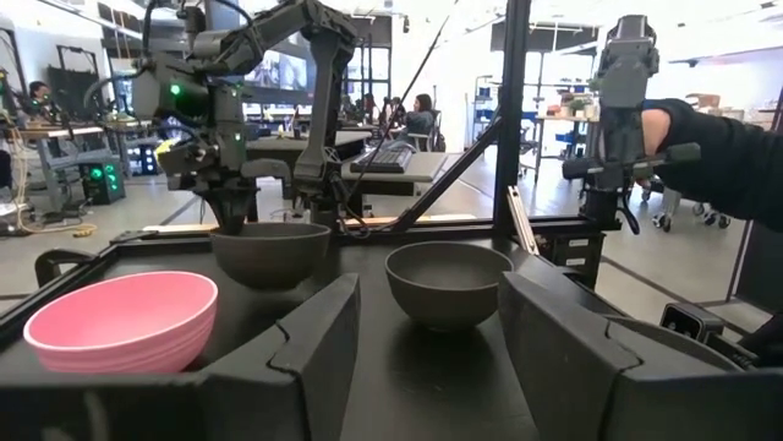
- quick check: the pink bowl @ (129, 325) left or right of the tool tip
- Left
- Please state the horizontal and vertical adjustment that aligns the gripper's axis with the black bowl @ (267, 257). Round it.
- 0.17 metres left, then 0.15 metres down
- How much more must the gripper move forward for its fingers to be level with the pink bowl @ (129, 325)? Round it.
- 0.26 metres
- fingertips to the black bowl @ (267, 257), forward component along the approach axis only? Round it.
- 0.35 metres
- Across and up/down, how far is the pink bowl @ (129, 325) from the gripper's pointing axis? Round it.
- 0.29 metres left, then 0.19 metres down
